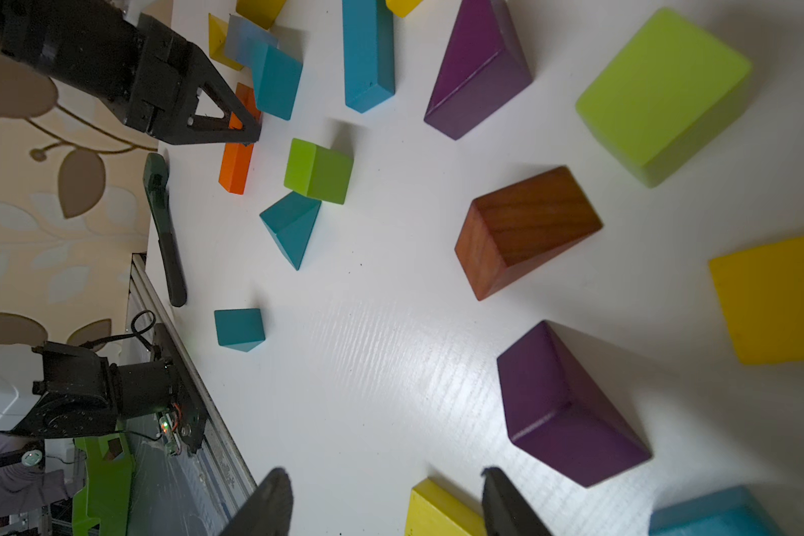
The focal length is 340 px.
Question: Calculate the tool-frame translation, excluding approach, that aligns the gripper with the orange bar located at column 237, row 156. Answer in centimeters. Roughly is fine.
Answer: Move the gripper 13 cm left and 6 cm up.

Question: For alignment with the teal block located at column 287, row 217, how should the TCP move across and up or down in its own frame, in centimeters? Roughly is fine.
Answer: It's 7 cm left and 3 cm up.

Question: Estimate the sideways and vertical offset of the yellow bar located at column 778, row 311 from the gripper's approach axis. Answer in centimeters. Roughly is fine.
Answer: You'd move 11 cm right and 4 cm up.

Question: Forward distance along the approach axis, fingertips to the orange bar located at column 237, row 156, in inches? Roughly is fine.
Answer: Estimated 10 in.

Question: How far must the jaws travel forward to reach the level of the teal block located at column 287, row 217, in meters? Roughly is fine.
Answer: It's 0.18 m.

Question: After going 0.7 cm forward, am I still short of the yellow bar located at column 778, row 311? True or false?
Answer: true

